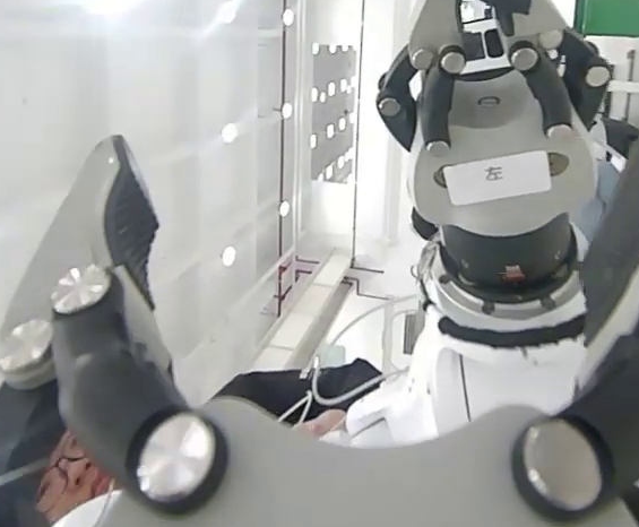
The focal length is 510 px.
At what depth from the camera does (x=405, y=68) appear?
175 millimetres

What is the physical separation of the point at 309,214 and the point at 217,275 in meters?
1.899

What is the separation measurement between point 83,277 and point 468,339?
0.183 m

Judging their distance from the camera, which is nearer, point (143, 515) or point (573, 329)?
point (143, 515)

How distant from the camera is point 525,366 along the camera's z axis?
23.6cm

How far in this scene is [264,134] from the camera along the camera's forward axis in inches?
293.65

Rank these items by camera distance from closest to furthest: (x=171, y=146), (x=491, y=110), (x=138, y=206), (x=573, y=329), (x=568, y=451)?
(x=568, y=451)
(x=138, y=206)
(x=491, y=110)
(x=573, y=329)
(x=171, y=146)

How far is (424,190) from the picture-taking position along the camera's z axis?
0.642ft

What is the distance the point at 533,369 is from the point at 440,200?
9.1 centimetres

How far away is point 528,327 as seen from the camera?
22.8cm

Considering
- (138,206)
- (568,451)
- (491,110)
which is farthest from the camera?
(491,110)

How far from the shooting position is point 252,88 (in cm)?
699.6

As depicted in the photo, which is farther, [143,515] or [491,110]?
[491,110]

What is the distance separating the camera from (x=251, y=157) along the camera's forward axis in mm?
7335

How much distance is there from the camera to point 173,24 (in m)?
5.677

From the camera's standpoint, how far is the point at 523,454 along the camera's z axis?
0.063 m

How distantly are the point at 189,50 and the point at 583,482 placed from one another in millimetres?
6661

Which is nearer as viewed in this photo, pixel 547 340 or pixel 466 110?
pixel 466 110

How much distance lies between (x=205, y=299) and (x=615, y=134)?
5.759 meters

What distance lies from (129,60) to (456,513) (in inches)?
240.94

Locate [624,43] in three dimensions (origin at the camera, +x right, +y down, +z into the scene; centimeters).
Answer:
(192.8, -133.5, 273.6)

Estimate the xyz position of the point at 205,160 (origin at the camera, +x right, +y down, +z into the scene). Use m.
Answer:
(-1.470, -1.379, 6.644)

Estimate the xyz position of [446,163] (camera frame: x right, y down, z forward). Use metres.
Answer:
(0.048, -0.038, 0.185)
